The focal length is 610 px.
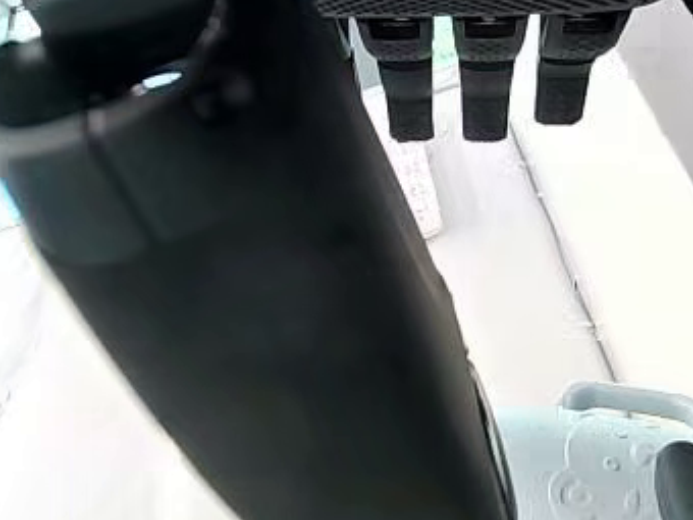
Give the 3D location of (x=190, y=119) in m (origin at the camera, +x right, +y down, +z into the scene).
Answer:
(-0.012, -0.011, 0.050)

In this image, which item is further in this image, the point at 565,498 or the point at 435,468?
the point at 565,498

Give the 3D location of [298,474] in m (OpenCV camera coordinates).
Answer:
(-0.005, 0.022, 0.069)

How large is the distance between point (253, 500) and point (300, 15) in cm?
5.1

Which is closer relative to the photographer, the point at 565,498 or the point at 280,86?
the point at 280,86

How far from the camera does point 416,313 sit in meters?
0.065

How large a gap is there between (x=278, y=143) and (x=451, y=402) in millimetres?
36

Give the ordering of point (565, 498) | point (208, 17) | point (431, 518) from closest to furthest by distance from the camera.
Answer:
point (208, 17) → point (431, 518) → point (565, 498)

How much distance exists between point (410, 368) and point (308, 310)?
0.013m

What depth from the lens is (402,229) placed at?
6.6cm

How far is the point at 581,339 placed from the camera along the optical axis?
71.1cm

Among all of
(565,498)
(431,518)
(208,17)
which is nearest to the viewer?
(208,17)

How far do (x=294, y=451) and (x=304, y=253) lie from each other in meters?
0.022

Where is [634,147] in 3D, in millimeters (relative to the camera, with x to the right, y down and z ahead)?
(143, -55, 285)

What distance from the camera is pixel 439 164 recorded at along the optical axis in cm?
90.2

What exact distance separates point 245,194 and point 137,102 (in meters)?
0.011

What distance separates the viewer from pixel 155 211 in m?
0.053

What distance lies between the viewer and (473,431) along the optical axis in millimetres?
75

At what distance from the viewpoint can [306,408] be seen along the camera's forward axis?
0.209 ft

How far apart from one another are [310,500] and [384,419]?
13 mm

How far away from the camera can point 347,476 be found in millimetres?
69

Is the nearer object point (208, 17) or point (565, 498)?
point (208, 17)

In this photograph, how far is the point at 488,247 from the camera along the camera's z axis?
2.672 ft
